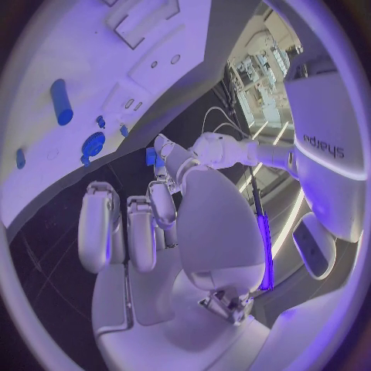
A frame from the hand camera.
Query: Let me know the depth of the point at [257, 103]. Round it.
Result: 212 centimeters
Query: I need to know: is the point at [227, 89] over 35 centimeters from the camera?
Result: Yes
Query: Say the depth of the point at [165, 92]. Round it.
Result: 26 centimeters
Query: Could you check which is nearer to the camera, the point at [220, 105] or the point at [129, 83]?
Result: The point at [129, 83]
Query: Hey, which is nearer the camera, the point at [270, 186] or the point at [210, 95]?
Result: The point at [210, 95]
